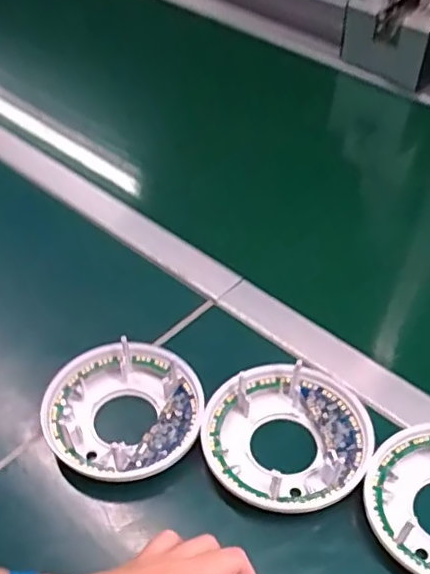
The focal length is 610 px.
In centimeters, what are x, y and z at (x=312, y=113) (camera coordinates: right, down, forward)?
(17.1, -29.3, 121.6)

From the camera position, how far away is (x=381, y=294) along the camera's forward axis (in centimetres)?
111.4

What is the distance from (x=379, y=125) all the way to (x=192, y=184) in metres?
0.588

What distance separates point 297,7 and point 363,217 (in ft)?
1.282

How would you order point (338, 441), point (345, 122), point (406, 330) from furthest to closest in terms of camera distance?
point (406, 330) → point (345, 122) → point (338, 441)

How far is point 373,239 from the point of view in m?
1.076

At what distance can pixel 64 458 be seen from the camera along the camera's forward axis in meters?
0.462

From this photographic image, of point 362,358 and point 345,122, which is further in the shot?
point 345,122

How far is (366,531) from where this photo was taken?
431 millimetres

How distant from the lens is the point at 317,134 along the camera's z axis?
127.3cm

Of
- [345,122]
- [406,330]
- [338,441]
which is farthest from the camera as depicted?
[406,330]

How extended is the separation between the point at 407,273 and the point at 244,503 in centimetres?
70.5

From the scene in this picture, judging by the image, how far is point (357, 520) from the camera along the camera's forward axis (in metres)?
0.436

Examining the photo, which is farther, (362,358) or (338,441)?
(362,358)

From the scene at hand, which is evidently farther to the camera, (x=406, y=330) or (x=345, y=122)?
(x=406, y=330)

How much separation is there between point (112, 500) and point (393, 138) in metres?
0.657

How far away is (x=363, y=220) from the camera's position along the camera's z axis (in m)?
1.076

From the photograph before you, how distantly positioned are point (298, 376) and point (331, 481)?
93 millimetres

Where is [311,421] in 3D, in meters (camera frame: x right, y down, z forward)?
(0.079, 0.112, 0.497)

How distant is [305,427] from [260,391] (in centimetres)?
4.8

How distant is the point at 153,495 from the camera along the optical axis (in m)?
0.469

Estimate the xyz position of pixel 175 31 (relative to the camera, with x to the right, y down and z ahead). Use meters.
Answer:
(-0.075, -0.432, 1.215)

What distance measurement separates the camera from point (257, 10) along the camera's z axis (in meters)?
1.210
